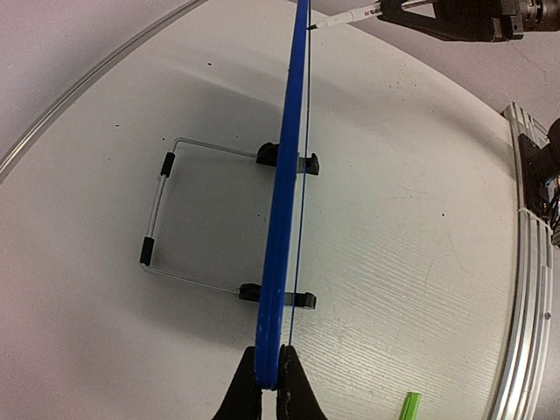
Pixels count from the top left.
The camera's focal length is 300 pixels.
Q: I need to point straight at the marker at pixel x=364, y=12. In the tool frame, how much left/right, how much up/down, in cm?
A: 6.8 right, 13.8 up
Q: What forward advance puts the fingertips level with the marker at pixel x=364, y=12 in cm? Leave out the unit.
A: 16.7
